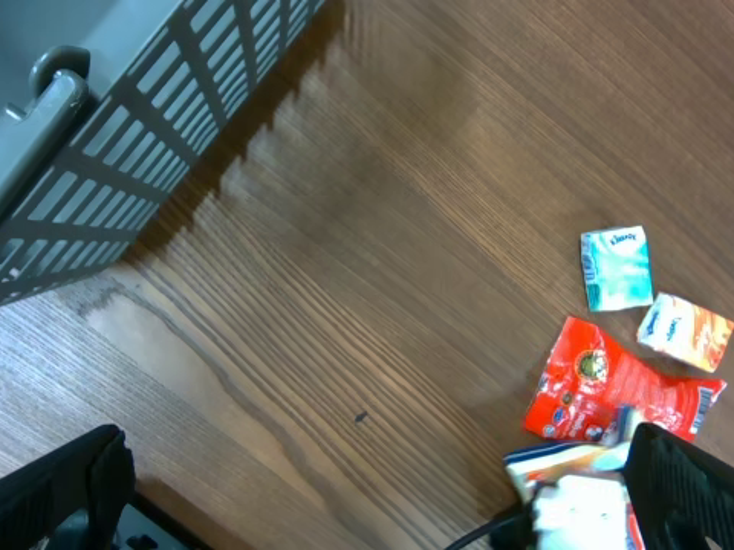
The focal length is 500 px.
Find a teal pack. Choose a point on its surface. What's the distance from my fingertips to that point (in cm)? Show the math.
Where the fingertips would meet: pixel (375, 452), depth ≈ 9.5 cm
Teal pack: pixel (615, 258), depth ≈ 43.8 cm
Forward = object depth − fingertip depth = 43.8 − 9.5 = 34.3 cm
Right of the fingertips ≈ 20.9 cm
Down from the fingertips ≈ -5.0 cm
Straight-line distance = √(forward² + right² + down²) = √(34.3² + 20.9² + (-5.0)²) = 40.5 cm
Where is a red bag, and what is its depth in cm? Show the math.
Position in the image: (598, 381)
Opposite edges: (544, 370), (695, 435)
Apparent size = √((695 − 544)² + (435 − 370)²) = 164 px
Actual size ≈ 14.9 cm
Depth = focal length × actual size ÷ apparent size = 500 × 14.9 ÷ 164 = 45.4 cm
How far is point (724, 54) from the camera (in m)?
0.479
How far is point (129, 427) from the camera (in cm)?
41.6
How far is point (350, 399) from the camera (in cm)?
43.9
